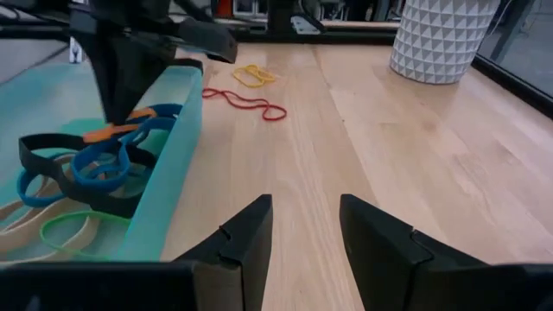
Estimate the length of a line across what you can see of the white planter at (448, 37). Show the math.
Physical size ~ 12.2 cm
Edges: (401, 24), (479, 46)
Size in the image = sqrt((479 - 401)**2 + (46 - 24)**2) = 81 px
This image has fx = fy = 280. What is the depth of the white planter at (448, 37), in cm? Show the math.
Distance from the camera = focal length * physical size / size in the image = 280 * 12.2 / 81 = 42.2 cm
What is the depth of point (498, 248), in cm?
22.8
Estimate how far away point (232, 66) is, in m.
0.49
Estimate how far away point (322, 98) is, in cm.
41.5
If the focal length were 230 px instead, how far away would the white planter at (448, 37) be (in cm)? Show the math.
Distance from the camera = focal length * physical size / size in the image = 230 * 12.2 / 81 = 34.6 cm
